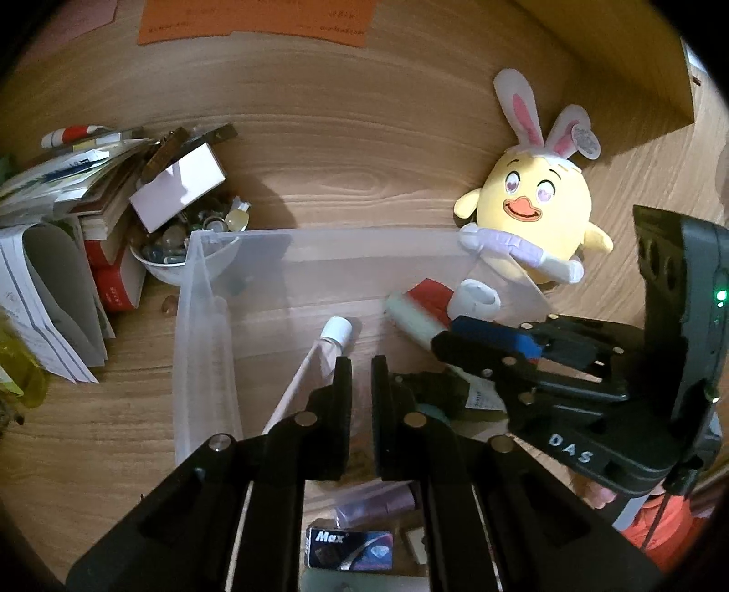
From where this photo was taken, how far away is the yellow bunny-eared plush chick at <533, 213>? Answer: approximately 26.4cm
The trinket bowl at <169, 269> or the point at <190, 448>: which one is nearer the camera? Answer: the point at <190, 448>
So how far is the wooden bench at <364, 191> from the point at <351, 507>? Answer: approximately 30.3cm
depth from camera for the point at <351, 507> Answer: approximately 11.9cm
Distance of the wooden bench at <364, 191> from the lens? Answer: approximately 31.0cm
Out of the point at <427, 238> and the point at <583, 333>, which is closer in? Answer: the point at <583, 333>
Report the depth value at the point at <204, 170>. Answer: approximately 16.0cm
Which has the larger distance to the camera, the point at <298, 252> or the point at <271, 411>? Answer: the point at <298, 252>
